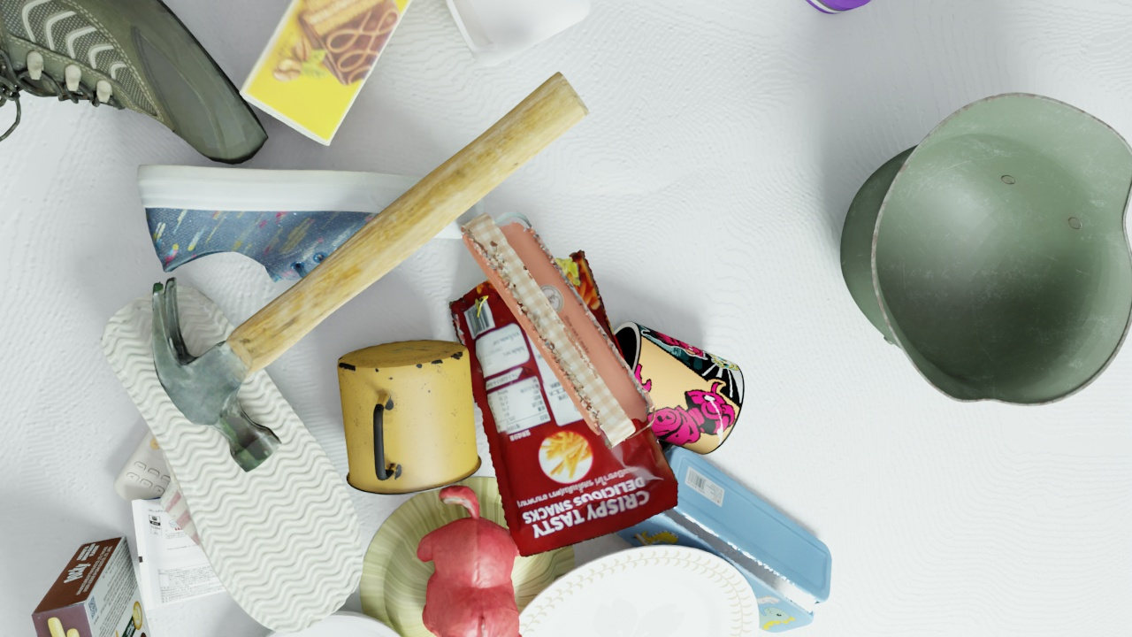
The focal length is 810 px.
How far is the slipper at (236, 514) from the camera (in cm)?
58.6
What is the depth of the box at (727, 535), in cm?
73.9
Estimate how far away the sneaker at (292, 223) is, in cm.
57.2
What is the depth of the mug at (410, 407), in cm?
59.4
